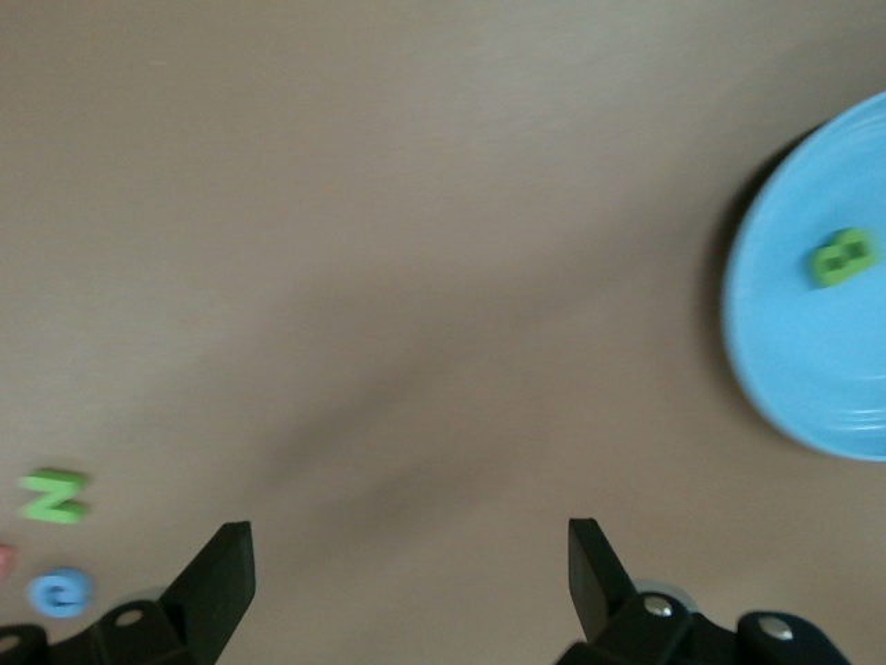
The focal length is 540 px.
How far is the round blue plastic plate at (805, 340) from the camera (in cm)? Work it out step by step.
True size: about 15.8 cm
Opposite edges: (804, 142), (804, 442)
Size in the image = 442 - 142 = 300 px
Distance from the camera = focal length * true size / size in the image = 540 * 15.8 / 300 = 28.4 cm
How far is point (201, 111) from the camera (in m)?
0.279
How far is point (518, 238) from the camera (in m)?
0.293
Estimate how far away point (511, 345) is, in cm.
30.7
